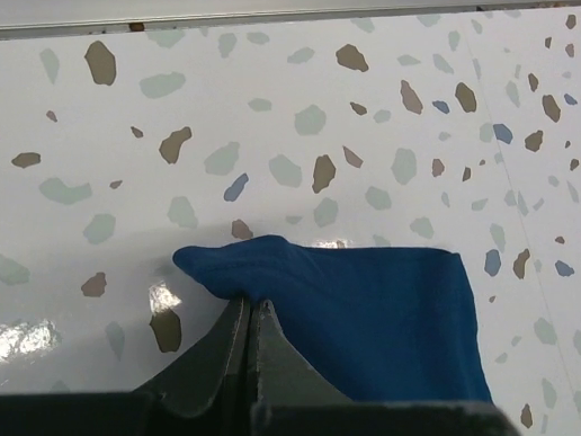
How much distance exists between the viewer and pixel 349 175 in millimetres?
228

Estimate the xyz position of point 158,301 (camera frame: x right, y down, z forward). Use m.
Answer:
(-0.056, 0.035, 0.182)

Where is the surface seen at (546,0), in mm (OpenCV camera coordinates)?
(178, -151, 314)

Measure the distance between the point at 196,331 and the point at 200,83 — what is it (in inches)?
4.49

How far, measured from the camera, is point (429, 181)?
0.807 ft

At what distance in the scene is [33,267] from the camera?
0.168m

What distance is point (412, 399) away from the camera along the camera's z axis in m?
0.204

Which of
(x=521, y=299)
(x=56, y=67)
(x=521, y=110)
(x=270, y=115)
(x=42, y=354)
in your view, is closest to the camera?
(x=42, y=354)

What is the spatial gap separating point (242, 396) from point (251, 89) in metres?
0.170

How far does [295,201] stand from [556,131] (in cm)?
19.4

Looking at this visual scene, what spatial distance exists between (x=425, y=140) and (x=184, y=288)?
156 mm

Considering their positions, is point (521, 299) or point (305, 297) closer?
point (305, 297)

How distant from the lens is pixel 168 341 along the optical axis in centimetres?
18.1

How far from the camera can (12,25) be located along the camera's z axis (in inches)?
7.34

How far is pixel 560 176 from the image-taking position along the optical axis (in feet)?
0.937

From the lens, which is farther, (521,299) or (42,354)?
(521,299)

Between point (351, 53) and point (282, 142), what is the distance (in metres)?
0.069

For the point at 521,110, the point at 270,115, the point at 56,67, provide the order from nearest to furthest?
1. the point at 56,67
2. the point at 270,115
3. the point at 521,110

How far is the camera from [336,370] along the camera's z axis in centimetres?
18.3

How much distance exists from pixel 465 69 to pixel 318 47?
3.88 inches

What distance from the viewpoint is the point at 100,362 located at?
17.0 cm

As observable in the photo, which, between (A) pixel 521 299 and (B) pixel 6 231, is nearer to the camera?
(B) pixel 6 231

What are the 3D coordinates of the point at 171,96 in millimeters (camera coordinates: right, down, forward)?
(-54, -56, 201)
